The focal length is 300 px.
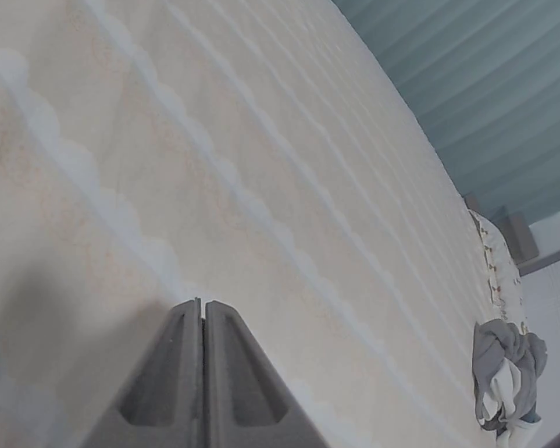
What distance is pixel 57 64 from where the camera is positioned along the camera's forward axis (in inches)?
4.18

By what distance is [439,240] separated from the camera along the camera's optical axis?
588 millimetres

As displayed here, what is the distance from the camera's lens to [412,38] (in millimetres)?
1207

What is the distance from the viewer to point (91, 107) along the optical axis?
0.118 metres

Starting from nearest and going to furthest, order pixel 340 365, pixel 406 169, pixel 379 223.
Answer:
pixel 340 365 < pixel 379 223 < pixel 406 169

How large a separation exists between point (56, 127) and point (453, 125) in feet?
5.553

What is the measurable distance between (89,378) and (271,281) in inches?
4.46

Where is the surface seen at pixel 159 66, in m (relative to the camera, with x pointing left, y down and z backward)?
(0.073, -0.098, -0.162)

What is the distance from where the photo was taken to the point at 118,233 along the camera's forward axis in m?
0.117

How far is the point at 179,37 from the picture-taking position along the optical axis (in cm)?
18.6

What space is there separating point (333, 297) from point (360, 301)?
4.4 cm

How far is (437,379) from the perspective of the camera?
367mm

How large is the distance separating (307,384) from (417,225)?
0.377m

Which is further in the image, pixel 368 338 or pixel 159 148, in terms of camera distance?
pixel 368 338

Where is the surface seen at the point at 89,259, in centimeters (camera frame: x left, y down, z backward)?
(7.3, 1.7, -10.5)

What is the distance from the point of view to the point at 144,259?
0.408 ft

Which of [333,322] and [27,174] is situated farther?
[333,322]

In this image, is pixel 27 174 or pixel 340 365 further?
pixel 340 365

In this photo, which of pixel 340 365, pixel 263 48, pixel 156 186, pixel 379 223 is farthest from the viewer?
pixel 379 223

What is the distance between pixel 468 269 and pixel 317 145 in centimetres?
70.4

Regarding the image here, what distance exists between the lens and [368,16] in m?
1.187

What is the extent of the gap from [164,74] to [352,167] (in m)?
0.245

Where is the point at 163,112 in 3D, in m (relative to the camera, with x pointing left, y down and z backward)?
(0.065, -0.062, -0.154)
